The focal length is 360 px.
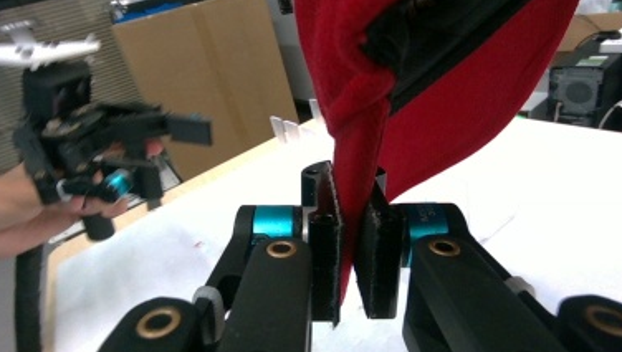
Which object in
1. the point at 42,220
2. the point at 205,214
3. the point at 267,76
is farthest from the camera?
the point at 267,76

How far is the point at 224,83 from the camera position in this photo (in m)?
1.734

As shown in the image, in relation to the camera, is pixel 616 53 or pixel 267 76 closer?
pixel 616 53

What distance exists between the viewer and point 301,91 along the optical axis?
90.27 inches

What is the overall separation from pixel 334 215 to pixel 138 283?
0.332 metres

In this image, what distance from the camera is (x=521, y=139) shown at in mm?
408

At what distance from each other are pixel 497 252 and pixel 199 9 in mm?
1666

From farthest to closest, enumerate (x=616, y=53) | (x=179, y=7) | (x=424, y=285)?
(x=179, y=7) → (x=616, y=53) → (x=424, y=285)

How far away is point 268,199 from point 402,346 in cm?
24.3

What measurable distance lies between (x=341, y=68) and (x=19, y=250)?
13.73 inches

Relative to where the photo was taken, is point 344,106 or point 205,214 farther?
point 205,214

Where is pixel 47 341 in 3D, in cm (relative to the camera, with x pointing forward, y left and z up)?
(30.9, 23.3, -14.6)

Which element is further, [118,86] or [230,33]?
[118,86]

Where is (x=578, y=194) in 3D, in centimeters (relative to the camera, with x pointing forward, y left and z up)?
(30.9, -22.7, -1.6)

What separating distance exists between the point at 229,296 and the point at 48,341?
1.110 feet

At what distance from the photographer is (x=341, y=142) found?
0.284 ft

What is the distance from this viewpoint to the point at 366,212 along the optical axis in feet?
0.298

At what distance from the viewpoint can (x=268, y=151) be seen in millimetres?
590

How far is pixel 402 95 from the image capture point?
0.091 m

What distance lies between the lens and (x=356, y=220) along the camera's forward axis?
0.093 metres

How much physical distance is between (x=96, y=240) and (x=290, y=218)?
0.294m

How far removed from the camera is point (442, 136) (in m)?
0.147

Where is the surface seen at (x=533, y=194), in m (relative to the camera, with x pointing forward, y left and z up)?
(0.322, -0.198, -0.016)
